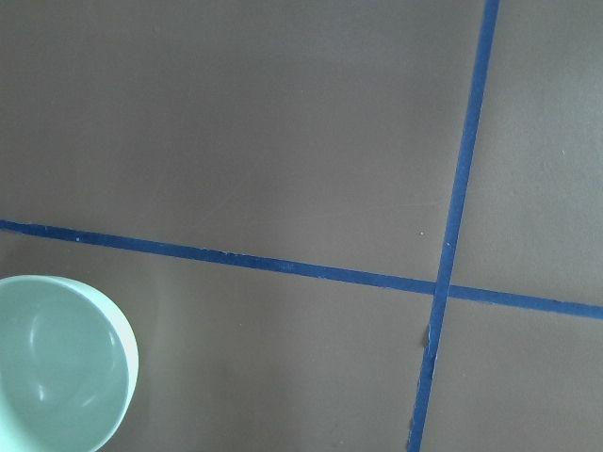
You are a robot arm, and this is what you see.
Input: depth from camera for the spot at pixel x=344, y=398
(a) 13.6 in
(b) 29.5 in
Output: a
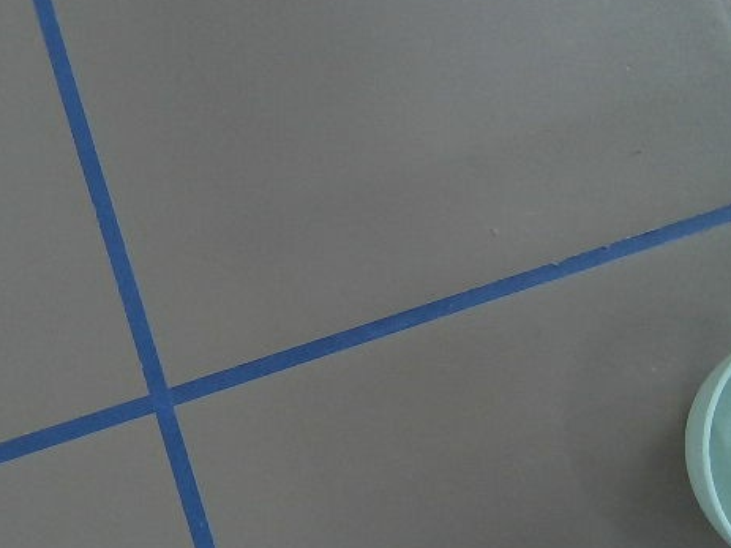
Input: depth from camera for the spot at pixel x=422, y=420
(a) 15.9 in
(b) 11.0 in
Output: a
